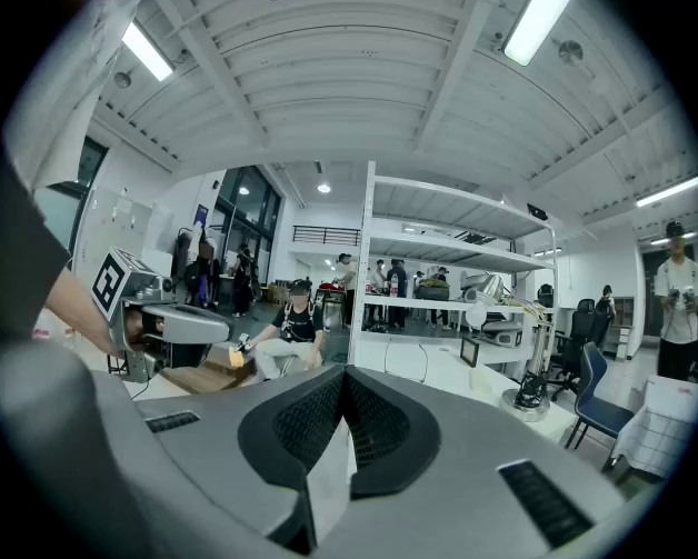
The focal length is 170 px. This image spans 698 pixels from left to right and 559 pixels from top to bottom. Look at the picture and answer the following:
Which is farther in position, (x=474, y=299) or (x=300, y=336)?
(x=300, y=336)

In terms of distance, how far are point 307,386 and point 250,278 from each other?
399.8cm

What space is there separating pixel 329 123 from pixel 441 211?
5.296ft

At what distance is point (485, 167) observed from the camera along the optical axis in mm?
1672

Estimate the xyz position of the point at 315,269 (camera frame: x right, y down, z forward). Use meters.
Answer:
(-1.281, -0.378, 6.246)

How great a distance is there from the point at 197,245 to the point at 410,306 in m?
3.40

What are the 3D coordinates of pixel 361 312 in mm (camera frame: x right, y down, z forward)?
(77, 202, 997)

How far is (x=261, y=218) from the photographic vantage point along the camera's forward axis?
5.39m

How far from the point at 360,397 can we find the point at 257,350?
1667 millimetres

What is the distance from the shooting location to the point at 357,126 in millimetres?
1527

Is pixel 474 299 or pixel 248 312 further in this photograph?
pixel 248 312

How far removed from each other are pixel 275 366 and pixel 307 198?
6.98 m

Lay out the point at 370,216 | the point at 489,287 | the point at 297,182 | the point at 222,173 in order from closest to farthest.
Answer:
the point at 489,287 < the point at 370,216 < the point at 222,173 < the point at 297,182

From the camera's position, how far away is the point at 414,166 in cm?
178.8

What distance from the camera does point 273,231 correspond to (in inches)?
245.07

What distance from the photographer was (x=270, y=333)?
5.001ft

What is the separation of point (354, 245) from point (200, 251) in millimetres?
4890

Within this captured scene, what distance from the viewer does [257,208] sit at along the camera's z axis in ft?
16.79

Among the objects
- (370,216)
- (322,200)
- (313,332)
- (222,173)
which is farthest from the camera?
(322,200)

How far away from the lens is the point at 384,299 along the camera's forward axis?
99.8 centimetres

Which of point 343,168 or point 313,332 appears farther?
point 343,168

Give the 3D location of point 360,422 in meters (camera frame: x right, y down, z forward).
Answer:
(0.007, 0.084, 0.080)

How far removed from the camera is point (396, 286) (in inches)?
57.20
